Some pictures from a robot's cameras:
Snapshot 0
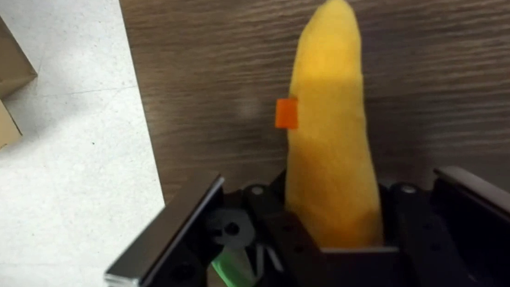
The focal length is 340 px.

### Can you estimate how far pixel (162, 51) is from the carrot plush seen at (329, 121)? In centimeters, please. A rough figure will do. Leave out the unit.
9

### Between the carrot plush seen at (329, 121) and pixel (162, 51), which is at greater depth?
pixel (162, 51)

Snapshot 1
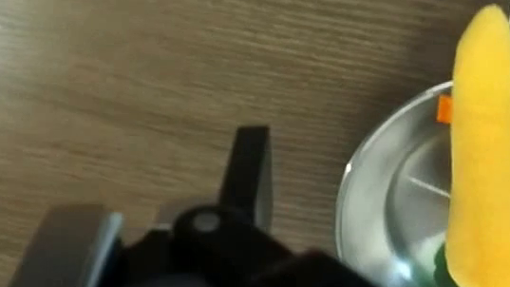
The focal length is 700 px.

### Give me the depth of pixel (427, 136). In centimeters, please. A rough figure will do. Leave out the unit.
30

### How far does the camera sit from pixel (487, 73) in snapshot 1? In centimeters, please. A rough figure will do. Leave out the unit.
24

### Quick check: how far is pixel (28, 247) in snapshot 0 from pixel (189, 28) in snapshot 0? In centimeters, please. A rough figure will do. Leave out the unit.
143

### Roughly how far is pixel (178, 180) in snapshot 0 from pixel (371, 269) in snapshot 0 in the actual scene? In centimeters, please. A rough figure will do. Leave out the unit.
12

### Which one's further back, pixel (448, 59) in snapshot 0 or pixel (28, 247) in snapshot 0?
pixel (28, 247) in snapshot 0

